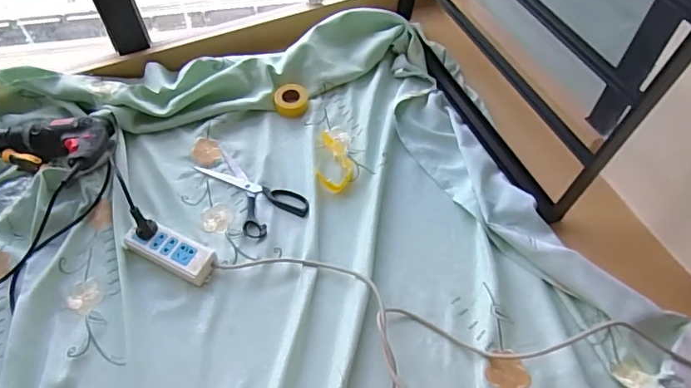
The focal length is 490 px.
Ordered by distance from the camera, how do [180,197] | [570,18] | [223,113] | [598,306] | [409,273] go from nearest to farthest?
[598,306], [409,273], [180,197], [223,113], [570,18]

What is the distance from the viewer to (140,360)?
27.18 inches

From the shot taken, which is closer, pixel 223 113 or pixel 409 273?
pixel 409 273

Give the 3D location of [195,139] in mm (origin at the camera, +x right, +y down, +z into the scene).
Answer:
(-296, -108, 935)

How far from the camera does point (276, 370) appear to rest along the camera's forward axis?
69.2cm

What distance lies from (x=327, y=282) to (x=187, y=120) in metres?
0.453

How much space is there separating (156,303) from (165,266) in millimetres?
62

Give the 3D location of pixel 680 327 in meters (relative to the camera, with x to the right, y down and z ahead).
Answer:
(0.465, 0.186, 0.722)

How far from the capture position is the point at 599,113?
0.841 m

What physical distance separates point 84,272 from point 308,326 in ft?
1.287

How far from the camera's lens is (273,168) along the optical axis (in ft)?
2.944

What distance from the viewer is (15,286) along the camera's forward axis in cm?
76.5

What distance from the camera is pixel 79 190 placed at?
86.1 cm

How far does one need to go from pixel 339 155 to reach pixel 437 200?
19.5cm

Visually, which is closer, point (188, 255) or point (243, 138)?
point (188, 255)

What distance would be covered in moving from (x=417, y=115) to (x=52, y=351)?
0.740 metres

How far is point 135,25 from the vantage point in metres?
1.000

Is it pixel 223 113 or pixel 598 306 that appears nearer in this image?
pixel 598 306

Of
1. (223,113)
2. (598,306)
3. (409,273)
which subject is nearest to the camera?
(598,306)

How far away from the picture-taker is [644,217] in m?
0.799

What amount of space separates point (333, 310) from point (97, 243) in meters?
0.426

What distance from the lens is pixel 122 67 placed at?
1.014 m

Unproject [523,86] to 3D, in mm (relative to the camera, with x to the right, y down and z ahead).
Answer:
(292, -178, 827)
